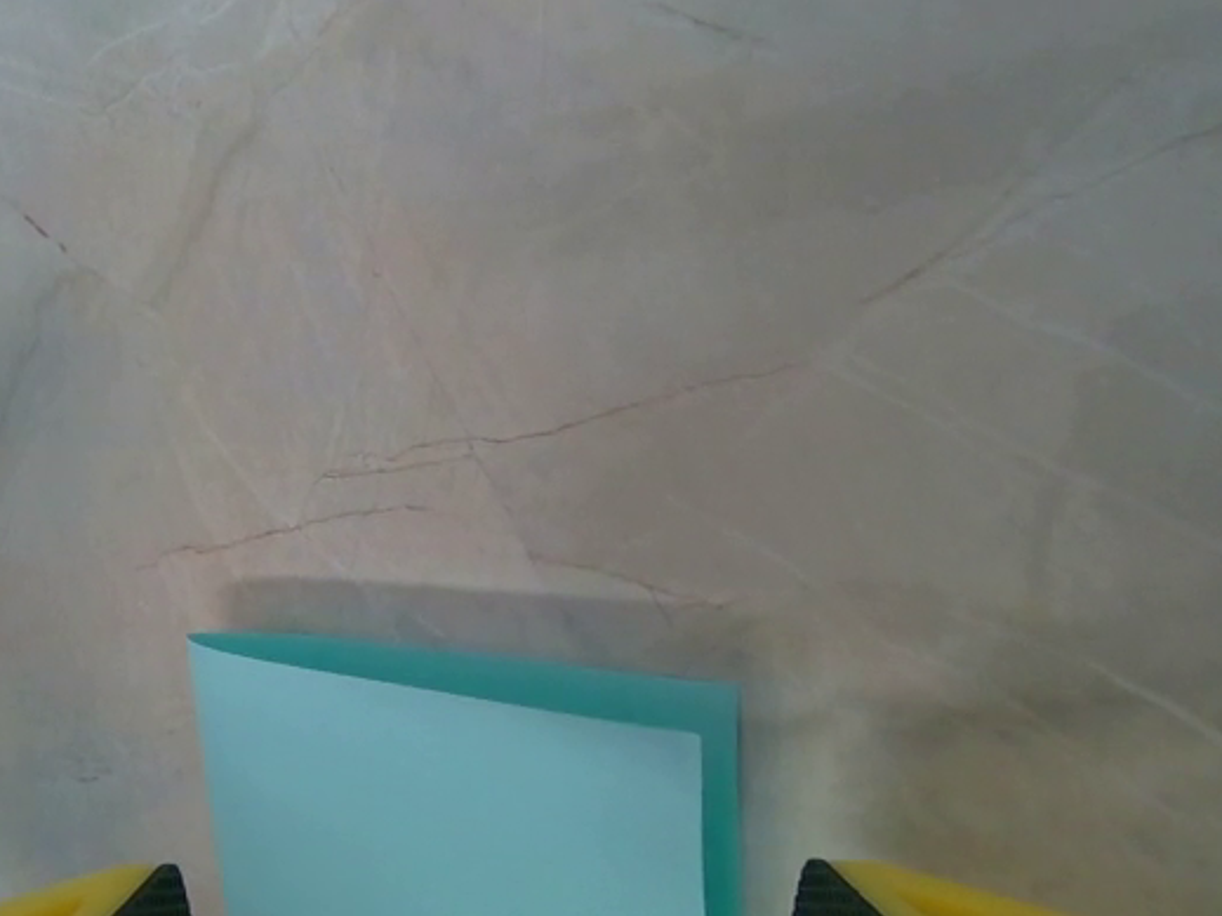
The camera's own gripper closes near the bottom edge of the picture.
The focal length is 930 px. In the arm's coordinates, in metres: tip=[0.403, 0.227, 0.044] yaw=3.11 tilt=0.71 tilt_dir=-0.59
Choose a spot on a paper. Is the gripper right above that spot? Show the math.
Paper: at (479, 905)
Going straight down, the gripper lands at: (630, 815)
Offset right in the image ≈ -0.026 m
Offset up in the image ≈ -0.021 m
Image right, in the arm's axes = (cos(yaw), sin(yaw)) = (cos(3.11), sin(3.11)) = (-1.000, 0.032)
Image up, in the arm's axes = (-sin(yaw), cos(yaw)) = (-0.032, -1.000)
Move = offset right · image right + offset up · image up = -0.026 · (-1.000, 0.032) + (-0.021) · (-0.032, -1.000) = (0.027, 0.020) m
Target = tip + move = (0.403, 0.227) + (0.027, 0.020) = (0.430, 0.247) m
Length of the move = √(0.027² + 0.020²) = 0.034 m
Lined up (within 0.02 m)? 0.034 ≥ 0.02, so no
